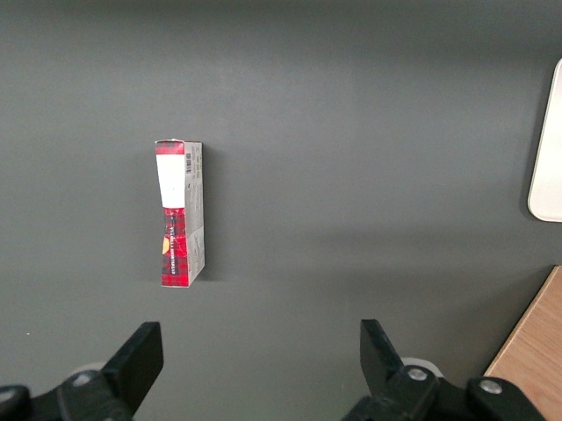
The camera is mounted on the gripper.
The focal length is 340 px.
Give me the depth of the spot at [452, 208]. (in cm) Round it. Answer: The depth is 55cm.
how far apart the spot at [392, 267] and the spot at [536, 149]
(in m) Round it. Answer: I'd say 0.29m.
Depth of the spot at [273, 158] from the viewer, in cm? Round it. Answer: That's 54cm.
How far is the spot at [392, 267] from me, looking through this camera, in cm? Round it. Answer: 58cm.
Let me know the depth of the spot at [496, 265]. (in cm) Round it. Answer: Close to 57cm.
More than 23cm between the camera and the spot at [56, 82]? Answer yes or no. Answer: yes
